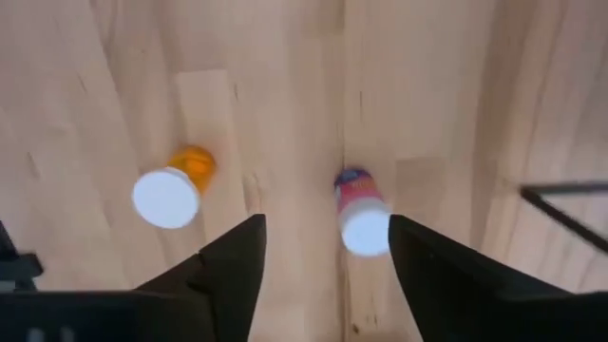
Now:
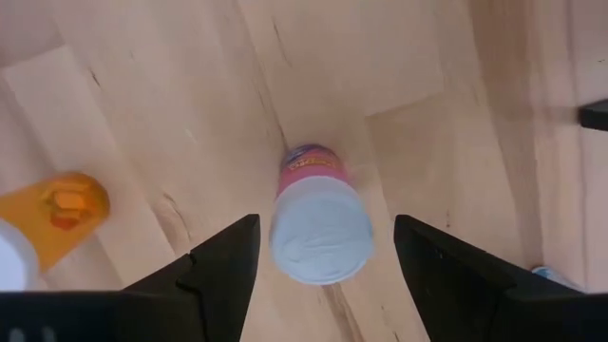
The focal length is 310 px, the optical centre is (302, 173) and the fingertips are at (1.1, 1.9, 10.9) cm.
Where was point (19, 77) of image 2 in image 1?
[187, 79]
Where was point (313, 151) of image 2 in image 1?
[363, 174]
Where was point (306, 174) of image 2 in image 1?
[365, 194]
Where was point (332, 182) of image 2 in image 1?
[377, 204]
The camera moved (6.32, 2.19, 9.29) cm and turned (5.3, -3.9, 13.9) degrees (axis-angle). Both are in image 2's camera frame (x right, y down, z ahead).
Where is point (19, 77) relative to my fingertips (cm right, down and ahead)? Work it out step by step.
Same point in image 1: (187, 79)
Lens distortion: small
With the camera's turn undone = (187, 79) rotated by (-5.3, 3.9, -13.9) degrees = (197, 137)
Shift in x = 197 - 19 = 178 px
Pixels from centre = 197 - 302 = -105 px
Depth = (focal length * move right - pixels from centre * move ahead) / shift = (310 * 6.32 - (-105) * 9.29) / 178 = (1959.2 - (-975.45)) / 178 = 2934.65 / 178 = 16.5 cm
Right of the camera ≈ -15.2 cm
Down from the camera ≈ -5.2 cm
Offset = (right, down, depth) - fingertips = (-15.2, -5.2, 16.5) - (1.1, 1.9, 10.9) = (-16.3, -7.1, 5.6) cm
Is that point where the fingertips would close? no
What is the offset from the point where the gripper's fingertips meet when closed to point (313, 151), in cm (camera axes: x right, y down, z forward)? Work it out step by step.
Same point in image 1: (363, 174)
Lens distortion: small
With the camera's turn undone = (363, 174) rotated by (-5.3, 3.9, -13.9) degrees = (387, 185)
Shift in x = 387 - 313 = 74 px
Pixels from centre = 387 - 302 = 85 px
Depth = (focal length * move right - pixels from centre * move ahead) / shift = (310 * 6.32 - 85 * 9.29) / 74 = (1959.2 - 789.65) / 74 = 1169.55 / 74 = 15.8 cm
Right of the camera = (x - centre x) * depth / focal length = (313 - 302) * 15.8 / 310 = 0.6 cm
Down from the camera = (y - centre y) * depth / focal length = (151 - 173) * 15.8 / 310 = -1.1 cm
Offset = (right, down, depth) - fingertips = (0.6, -1.1, 15.8) - (1.1, 1.9, 10.9) = (-0.5, -3.0, 4.9) cm
Is that point where the fingertips would close? no
